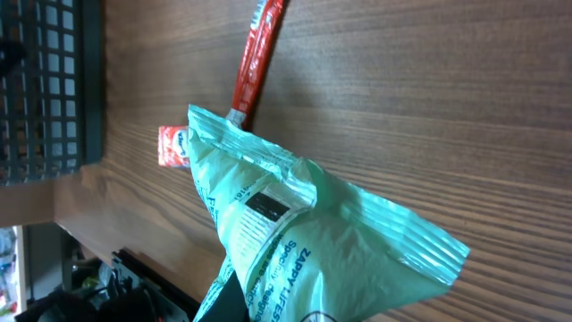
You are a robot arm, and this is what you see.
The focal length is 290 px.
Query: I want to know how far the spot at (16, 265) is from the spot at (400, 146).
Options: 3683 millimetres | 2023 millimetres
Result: 2023 millimetres
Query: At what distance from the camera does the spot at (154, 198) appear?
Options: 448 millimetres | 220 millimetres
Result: 448 millimetres
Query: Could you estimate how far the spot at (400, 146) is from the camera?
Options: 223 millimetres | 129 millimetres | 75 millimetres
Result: 223 millimetres
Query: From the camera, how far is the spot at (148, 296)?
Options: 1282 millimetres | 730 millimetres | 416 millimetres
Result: 416 millimetres
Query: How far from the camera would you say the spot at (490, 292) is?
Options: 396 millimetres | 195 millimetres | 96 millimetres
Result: 195 millimetres
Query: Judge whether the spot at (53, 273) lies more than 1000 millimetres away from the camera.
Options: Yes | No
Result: Yes
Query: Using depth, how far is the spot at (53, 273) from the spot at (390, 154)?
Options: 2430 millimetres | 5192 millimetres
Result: 2430 millimetres
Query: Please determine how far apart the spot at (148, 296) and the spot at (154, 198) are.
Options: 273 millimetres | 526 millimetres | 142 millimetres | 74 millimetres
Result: 142 millimetres
